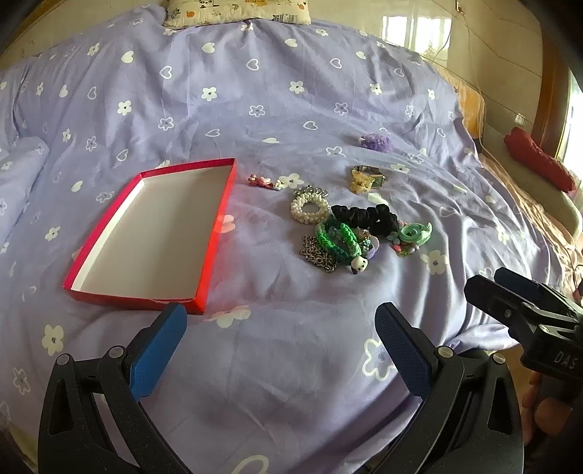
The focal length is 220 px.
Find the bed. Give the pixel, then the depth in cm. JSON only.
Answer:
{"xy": [255, 91], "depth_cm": 52.0}

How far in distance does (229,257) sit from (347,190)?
221mm

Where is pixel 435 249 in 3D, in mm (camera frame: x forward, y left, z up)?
(243, -202, -13)

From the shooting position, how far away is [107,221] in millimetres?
289

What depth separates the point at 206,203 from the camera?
330 mm

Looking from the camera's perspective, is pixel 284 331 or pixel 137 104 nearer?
pixel 284 331

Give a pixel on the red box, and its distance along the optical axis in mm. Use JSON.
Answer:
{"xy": [153, 233], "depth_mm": 290}

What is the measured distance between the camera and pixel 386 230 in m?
0.263

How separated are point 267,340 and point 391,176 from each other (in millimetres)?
372

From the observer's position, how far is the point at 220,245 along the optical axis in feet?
0.865

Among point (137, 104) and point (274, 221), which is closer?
point (274, 221)

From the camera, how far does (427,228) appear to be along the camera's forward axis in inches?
9.94

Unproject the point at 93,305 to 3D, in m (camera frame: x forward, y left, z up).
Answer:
(0.194, 0.227, -0.080)

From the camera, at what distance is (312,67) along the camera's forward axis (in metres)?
0.496

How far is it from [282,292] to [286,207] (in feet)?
0.473

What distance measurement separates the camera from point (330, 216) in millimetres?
292

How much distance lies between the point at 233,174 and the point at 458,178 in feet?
2.126

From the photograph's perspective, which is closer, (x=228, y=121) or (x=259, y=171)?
(x=259, y=171)

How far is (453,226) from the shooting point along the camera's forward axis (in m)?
0.275
